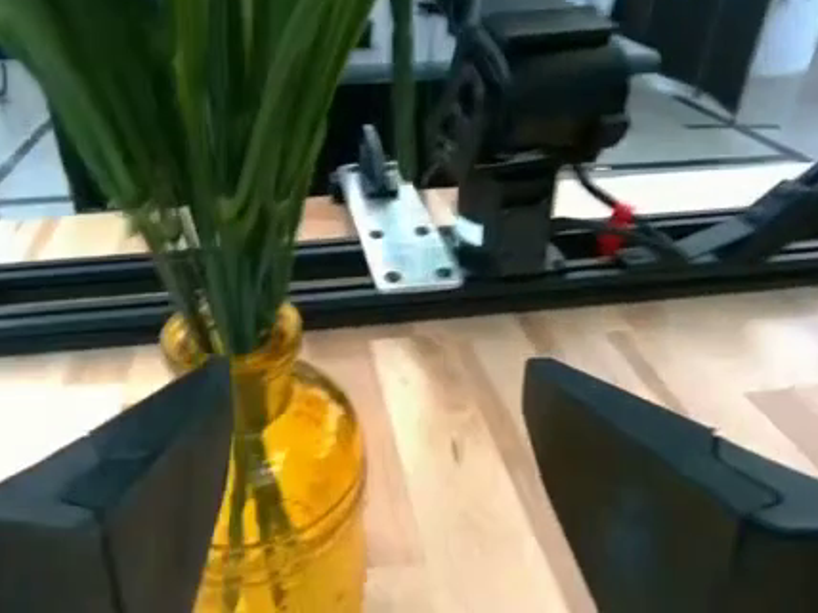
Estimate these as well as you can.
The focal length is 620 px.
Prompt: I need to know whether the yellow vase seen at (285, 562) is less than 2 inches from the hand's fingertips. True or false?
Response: false

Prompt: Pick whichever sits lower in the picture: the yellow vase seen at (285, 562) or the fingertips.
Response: the yellow vase seen at (285, 562)

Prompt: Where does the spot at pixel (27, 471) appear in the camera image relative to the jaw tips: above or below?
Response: below

